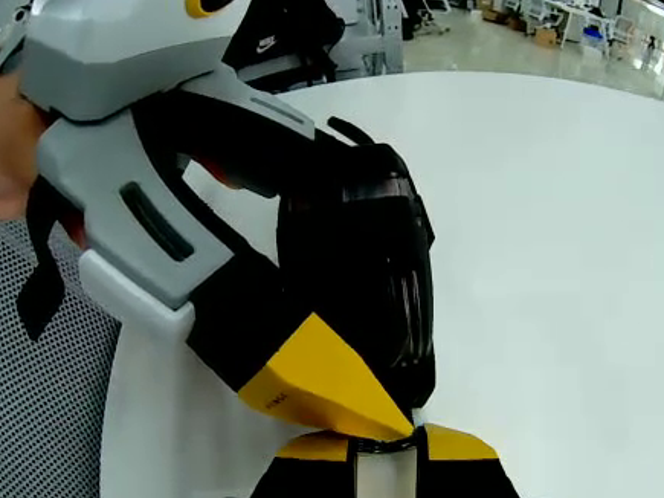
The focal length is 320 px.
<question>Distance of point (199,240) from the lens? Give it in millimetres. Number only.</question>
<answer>85</answer>
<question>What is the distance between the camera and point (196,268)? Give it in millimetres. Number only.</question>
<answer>79</answer>
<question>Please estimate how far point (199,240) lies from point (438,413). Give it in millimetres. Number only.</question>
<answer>113</answer>
